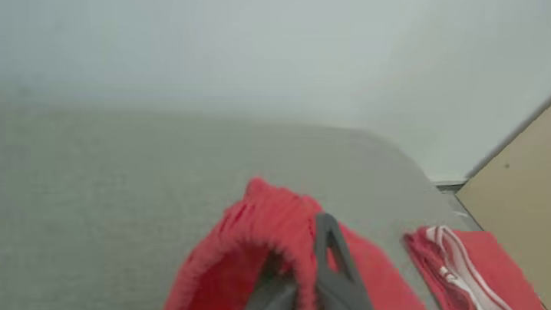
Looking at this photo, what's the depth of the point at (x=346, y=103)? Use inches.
29.1 in
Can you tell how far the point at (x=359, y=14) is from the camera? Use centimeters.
60.9 cm
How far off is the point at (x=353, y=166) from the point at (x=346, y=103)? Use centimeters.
28.2 cm
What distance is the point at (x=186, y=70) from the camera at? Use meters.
0.542 m
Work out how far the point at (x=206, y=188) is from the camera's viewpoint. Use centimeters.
32.9 cm
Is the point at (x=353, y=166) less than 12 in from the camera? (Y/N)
N
